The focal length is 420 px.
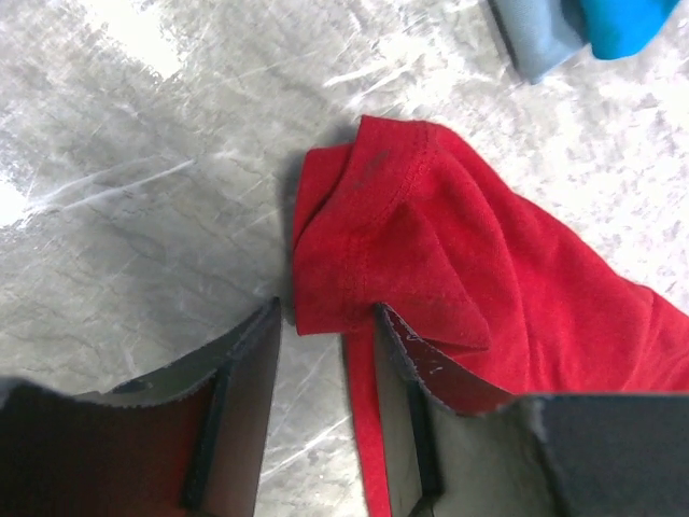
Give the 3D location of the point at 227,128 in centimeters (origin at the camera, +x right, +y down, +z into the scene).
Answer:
(-3.4, -3.9, 12.4)

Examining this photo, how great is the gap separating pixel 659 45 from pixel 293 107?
0.667 ft

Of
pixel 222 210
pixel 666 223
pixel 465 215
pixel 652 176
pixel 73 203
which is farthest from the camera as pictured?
pixel 666 223

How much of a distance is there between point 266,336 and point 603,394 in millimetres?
95

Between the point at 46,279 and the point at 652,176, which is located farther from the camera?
the point at 652,176

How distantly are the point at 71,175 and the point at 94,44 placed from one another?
3.3cm

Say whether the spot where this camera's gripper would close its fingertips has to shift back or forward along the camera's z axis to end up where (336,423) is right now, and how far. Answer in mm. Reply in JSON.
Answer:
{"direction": "forward", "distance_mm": 37}

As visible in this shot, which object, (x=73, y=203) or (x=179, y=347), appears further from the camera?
(x=179, y=347)

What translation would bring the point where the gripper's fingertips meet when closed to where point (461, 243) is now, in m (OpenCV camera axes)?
(0.051, -0.024, 0.010)

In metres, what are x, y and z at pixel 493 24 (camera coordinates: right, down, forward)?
(0.057, -0.090, 0.158)

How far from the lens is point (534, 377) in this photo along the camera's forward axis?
9.49 inches

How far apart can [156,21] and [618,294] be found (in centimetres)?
24.8

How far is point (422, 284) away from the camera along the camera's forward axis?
5.58 inches

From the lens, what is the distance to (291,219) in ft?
0.47

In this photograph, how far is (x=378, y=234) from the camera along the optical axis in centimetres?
14.1

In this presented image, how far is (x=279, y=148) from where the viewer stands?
0.13 meters

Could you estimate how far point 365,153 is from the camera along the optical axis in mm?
130

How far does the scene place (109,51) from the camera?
0.343 ft

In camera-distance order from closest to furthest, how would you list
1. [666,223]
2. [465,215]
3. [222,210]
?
[222,210], [465,215], [666,223]

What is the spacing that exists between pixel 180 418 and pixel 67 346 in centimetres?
8.5

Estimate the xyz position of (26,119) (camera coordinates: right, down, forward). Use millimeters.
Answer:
(-77, -34, 101)

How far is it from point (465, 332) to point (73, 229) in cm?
12.5

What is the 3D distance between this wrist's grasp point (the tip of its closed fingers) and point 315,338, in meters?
0.02

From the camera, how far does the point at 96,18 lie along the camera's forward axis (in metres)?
0.10

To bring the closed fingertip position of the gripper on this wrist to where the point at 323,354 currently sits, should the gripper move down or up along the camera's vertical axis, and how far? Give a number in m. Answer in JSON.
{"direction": "down", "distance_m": 0.020}

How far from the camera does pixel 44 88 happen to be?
0.331 feet

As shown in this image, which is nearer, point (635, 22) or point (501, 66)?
point (635, 22)
